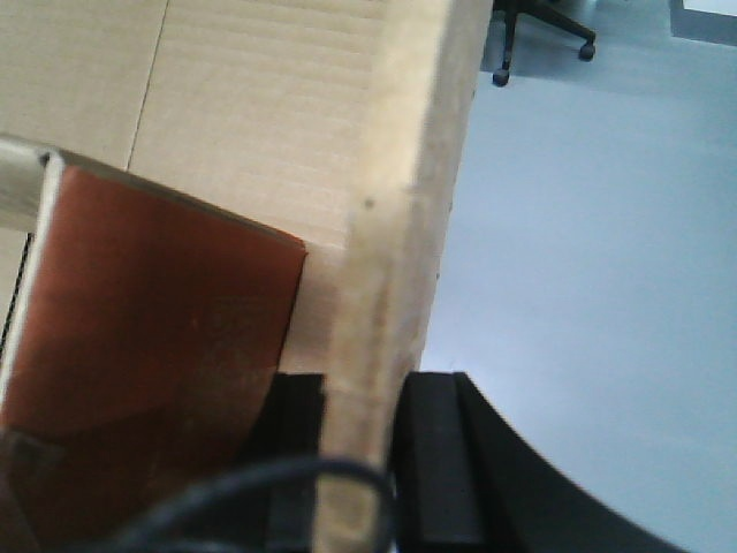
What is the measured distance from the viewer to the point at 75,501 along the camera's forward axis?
0.14 meters

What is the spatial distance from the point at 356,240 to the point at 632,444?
1.12 m

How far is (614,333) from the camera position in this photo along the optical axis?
1064 millimetres

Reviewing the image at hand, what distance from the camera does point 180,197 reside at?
16.3 centimetres

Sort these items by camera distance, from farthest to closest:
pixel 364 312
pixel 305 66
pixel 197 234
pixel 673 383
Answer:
pixel 673 383 > pixel 305 66 > pixel 197 234 > pixel 364 312

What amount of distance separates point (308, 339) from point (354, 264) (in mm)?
199

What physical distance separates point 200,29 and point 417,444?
10.51 inches

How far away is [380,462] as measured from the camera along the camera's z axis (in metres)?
0.09

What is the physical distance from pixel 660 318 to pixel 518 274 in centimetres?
26.6

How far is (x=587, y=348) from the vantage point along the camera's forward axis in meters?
1.06

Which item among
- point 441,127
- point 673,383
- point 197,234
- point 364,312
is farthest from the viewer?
point 673,383

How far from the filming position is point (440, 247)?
0.18 metres

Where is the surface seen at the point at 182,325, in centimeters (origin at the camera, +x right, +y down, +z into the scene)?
(-5.8, 2.1, 17.7)

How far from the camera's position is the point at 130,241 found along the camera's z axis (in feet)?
0.48

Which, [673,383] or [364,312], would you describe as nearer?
[364,312]

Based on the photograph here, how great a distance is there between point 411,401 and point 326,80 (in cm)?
21.5

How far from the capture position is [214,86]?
0.29 m

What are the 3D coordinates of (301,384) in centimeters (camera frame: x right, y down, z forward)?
(-1.3, 2.3, 10.7)

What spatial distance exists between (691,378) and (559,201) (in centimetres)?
39.9

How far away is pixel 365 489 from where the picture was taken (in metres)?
0.08

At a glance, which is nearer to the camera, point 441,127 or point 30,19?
point 441,127

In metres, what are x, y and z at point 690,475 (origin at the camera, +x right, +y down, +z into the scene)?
(0.572, 0.387, 1.027)

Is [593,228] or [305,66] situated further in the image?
[593,228]
